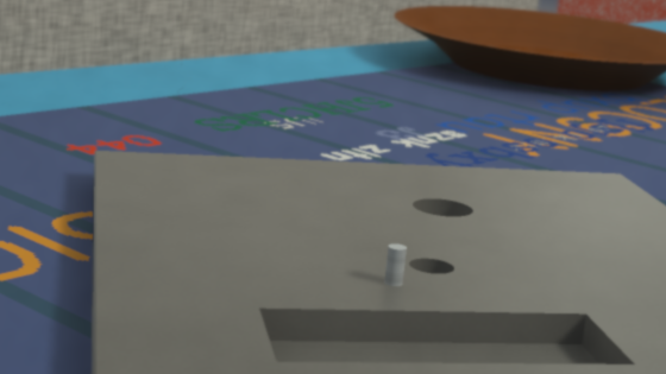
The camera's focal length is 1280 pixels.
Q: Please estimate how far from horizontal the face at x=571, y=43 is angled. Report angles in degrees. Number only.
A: 27
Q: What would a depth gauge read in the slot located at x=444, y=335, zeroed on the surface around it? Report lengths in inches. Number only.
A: 0.3
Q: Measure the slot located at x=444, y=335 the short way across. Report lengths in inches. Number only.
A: 1.0
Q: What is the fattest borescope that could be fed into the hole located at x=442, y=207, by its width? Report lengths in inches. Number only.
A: 0.6
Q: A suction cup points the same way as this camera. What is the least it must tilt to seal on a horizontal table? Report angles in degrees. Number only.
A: 74
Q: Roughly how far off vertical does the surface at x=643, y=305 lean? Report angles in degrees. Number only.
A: 90
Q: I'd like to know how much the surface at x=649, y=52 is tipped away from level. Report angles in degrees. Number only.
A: 26
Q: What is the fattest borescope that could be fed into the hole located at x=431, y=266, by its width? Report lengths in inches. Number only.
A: 0.4
